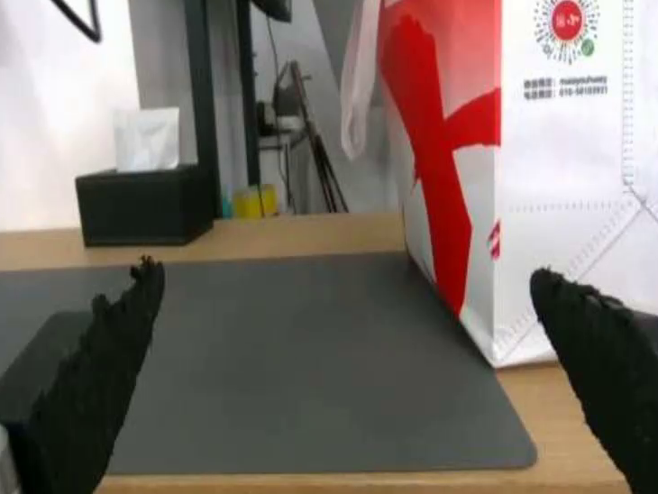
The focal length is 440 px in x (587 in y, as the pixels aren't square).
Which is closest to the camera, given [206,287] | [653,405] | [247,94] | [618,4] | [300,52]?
[653,405]

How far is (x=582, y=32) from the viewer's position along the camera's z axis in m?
0.326

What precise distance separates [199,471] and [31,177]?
2.909 feet

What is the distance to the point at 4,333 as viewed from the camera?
1.547 ft

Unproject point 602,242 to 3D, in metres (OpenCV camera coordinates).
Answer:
(0.207, -0.002, 0.341)

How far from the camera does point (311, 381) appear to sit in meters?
0.363

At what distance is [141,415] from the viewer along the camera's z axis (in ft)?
1.097

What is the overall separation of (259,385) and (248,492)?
0.098 metres

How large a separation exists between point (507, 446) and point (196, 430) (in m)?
0.218

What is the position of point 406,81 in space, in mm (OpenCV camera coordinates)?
(69, -111, 403)

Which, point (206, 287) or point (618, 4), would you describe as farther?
point (206, 287)

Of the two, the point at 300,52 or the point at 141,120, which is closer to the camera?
the point at 141,120

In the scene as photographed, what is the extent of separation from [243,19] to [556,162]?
1.305 meters

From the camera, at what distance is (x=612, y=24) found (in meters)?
0.325

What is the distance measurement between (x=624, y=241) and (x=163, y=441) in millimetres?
362

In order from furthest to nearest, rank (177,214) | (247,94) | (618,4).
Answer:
1. (247,94)
2. (177,214)
3. (618,4)

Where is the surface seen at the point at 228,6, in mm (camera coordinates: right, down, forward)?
(-302, -537, 1326)

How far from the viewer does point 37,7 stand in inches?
34.38

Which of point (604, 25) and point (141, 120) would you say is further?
point (141, 120)

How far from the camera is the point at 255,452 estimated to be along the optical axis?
0.960ft

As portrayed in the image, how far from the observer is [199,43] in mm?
985

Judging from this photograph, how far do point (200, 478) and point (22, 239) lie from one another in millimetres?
759

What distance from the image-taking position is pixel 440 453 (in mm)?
286
